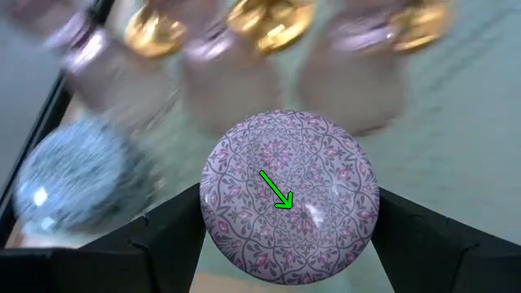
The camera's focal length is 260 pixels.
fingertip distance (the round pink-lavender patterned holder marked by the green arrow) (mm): 28
